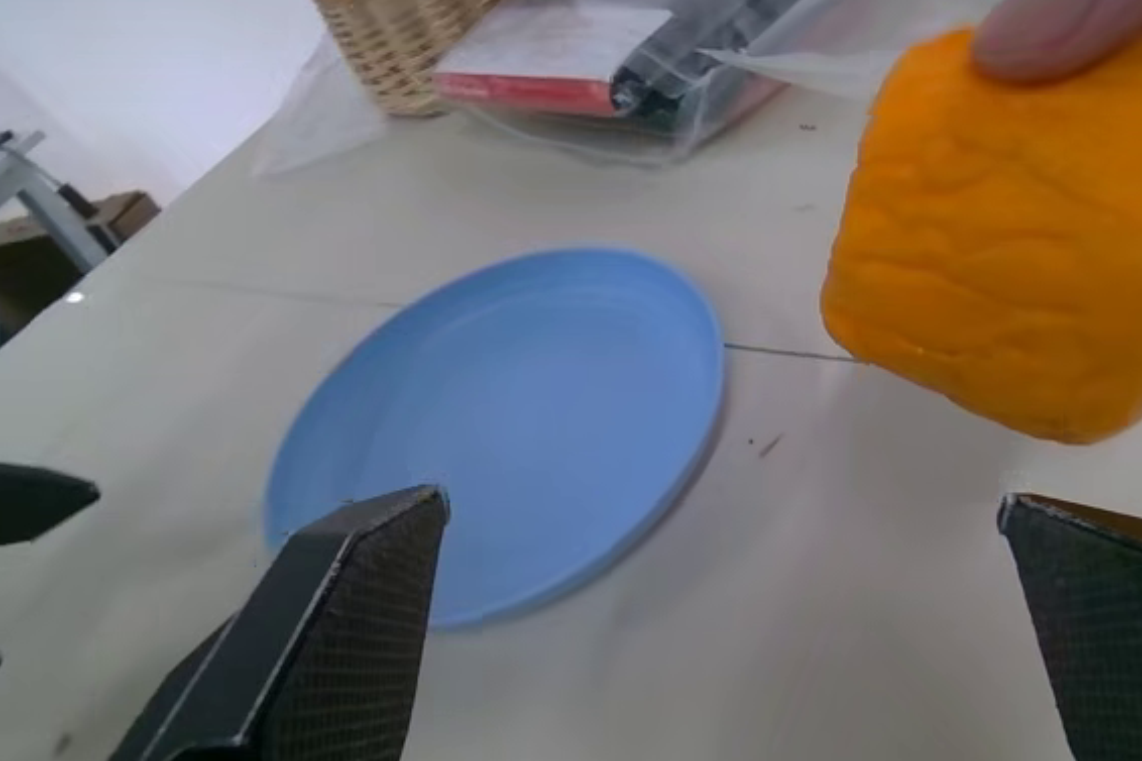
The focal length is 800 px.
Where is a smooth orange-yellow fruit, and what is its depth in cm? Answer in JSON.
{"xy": [1034, 231], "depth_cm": 11.5}
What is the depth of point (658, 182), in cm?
41.5
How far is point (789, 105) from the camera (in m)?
0.418
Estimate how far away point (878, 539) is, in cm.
24.1
